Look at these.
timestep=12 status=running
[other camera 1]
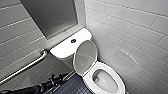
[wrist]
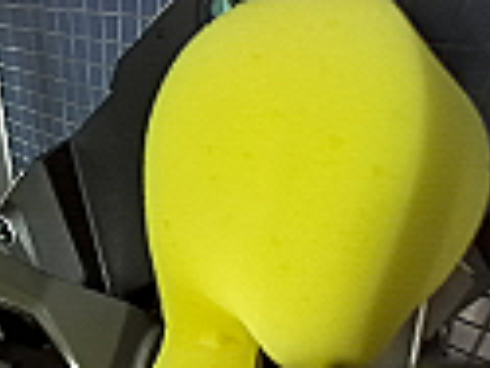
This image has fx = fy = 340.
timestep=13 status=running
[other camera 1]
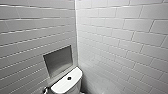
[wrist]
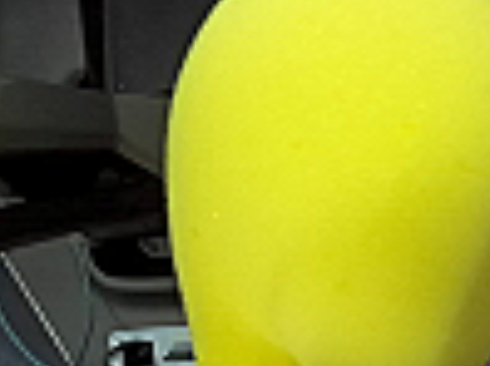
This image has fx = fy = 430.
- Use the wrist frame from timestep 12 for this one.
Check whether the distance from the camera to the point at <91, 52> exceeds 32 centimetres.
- yes
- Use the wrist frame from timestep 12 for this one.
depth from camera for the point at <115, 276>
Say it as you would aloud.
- forty-five centimetres
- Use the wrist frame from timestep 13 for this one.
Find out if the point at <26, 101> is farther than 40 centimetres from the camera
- no
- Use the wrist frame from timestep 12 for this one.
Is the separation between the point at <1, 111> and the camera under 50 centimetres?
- no
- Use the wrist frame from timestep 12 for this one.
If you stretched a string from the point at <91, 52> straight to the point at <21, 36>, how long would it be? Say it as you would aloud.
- twenty-five centimetres
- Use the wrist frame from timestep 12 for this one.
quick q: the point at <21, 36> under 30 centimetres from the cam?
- no
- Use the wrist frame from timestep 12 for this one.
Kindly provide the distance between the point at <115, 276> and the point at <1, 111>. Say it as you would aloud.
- seventy-nine centimetres
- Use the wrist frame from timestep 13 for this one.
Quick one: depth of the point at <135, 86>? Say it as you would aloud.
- forty-nine centimetres
